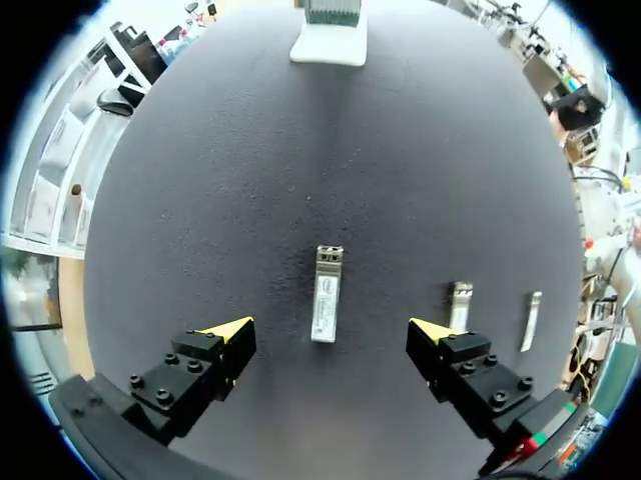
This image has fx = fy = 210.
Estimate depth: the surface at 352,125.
14.5 centimetres
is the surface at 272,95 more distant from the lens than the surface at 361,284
yes
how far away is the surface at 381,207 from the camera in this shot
13.5 centimetres
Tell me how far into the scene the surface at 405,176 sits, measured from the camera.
13.9 centimetres
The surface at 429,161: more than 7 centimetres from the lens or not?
yes
